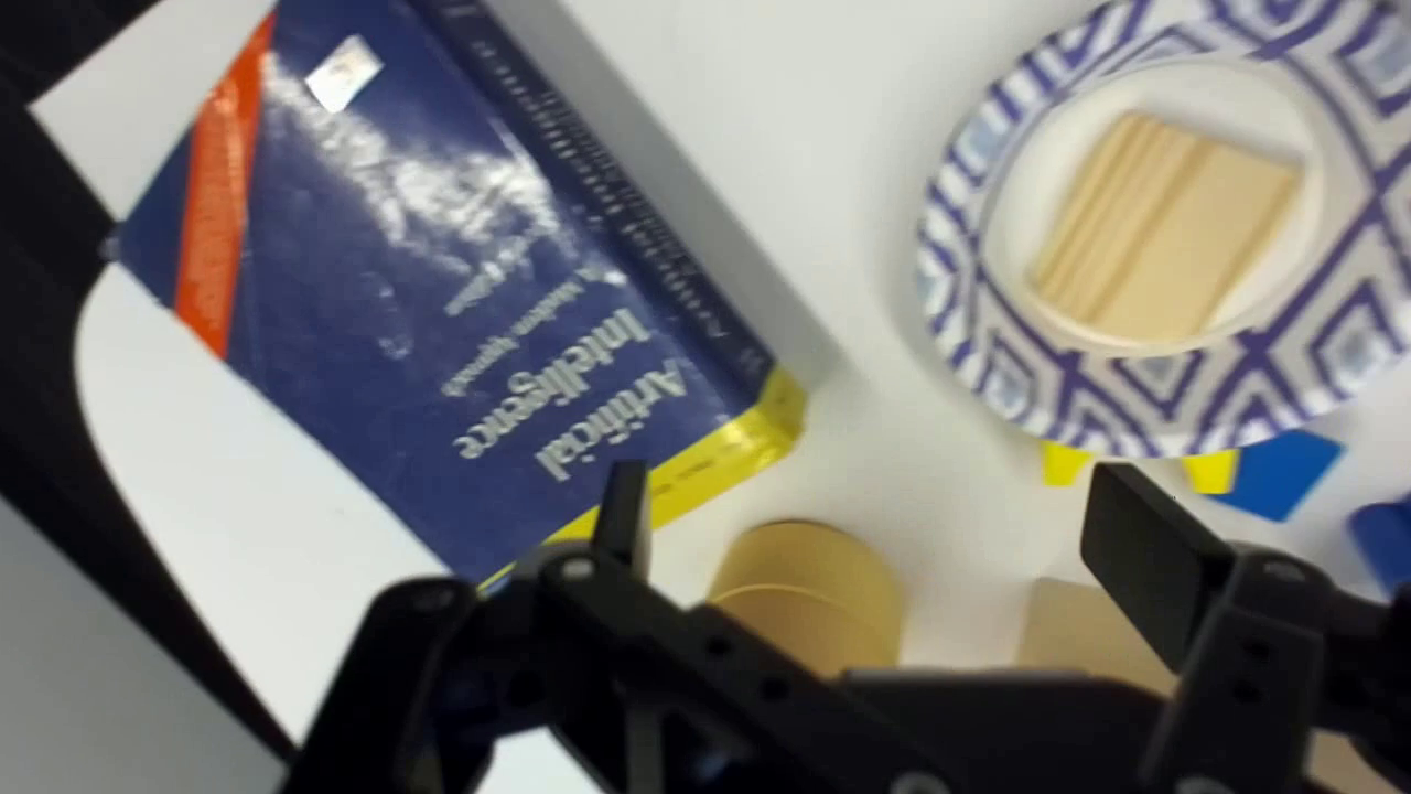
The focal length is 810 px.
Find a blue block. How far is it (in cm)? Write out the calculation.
Pixel: (1285, 464)
Endpoints: (1247, 511), (1306, 433)
Size in pixels = sqrt((1306 - 1247)**2 + (511 - 433)**2) = 98 px
True size ~ 3.5 cm
Depth = focal length * true size / size in pixels = 810 * 3.5 / 98 = 28.9 cm
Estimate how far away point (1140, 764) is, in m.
0.079
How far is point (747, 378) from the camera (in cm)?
31.3
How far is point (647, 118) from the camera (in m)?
0.308
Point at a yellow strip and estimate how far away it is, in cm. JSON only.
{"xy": [752, 442], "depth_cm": 31.2}
